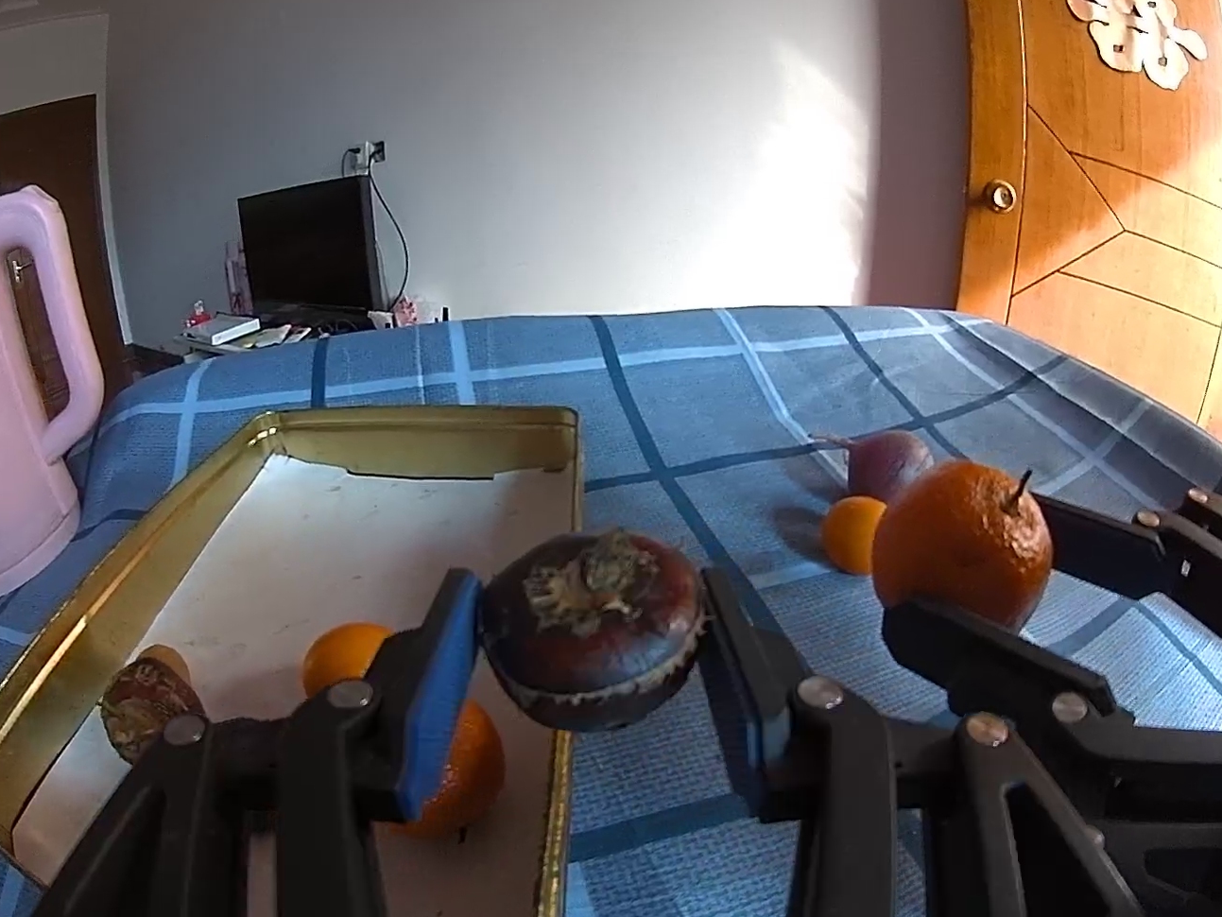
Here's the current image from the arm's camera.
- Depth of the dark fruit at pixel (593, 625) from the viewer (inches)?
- 3.6 inches
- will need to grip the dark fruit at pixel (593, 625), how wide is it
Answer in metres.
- 0.040 metres
